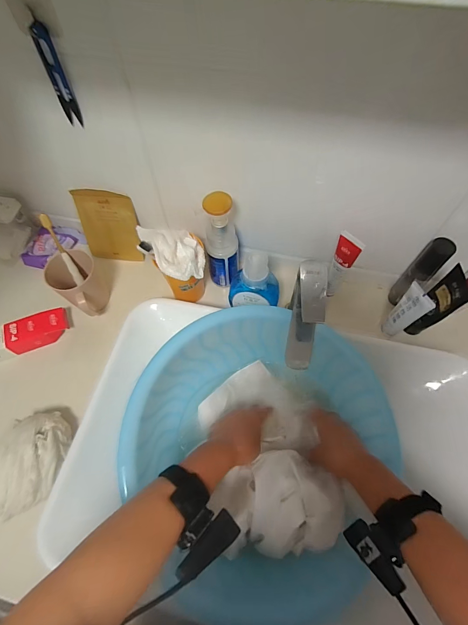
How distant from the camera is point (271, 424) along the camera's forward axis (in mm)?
523

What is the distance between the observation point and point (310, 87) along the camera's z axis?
0.448 m

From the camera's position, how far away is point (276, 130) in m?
0.494

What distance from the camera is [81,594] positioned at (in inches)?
8.98

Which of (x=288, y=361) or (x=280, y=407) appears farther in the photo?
(x=280, y=407)

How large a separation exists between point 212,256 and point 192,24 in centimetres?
30.1

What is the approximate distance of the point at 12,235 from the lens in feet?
2.168

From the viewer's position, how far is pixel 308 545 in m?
0.406

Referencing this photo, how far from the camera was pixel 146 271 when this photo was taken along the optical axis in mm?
700

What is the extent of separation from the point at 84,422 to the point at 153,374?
16.3cm

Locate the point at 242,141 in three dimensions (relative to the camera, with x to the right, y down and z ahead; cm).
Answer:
(1.3, -26.8, 49.9)

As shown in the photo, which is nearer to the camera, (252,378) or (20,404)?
(252,378)

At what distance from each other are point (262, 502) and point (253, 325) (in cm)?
24.1

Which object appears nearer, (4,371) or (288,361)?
(288,361)

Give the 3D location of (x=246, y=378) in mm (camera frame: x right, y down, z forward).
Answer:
(22, 115, 553)

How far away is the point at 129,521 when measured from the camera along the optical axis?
27.8 centimetres

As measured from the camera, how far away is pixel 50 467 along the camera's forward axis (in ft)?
1.459

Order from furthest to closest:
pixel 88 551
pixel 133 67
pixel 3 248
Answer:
1. pixel 3 248
2. pixel 133 67
3. pixel 88 551

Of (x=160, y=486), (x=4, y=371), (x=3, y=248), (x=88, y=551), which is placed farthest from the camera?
(x=3, y=248)

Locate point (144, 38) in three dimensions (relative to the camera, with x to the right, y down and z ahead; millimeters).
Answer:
(-103, -315, 366)

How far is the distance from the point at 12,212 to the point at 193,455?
58.3 centimetres

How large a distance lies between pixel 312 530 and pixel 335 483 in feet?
0.229
